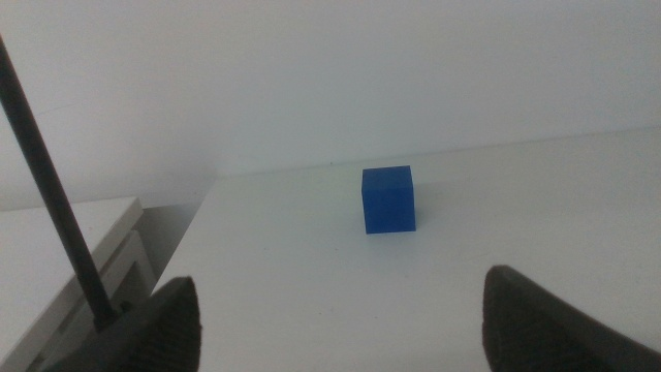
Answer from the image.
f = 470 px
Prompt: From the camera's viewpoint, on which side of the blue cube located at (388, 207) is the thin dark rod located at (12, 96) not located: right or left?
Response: right

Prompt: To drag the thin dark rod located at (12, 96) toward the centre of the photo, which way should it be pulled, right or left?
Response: right

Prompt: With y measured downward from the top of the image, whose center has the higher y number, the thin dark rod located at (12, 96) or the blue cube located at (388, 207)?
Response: the blue cube

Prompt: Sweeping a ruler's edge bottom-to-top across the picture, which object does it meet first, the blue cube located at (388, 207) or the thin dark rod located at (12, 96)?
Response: the blue cube

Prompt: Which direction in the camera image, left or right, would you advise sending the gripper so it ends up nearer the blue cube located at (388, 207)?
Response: right

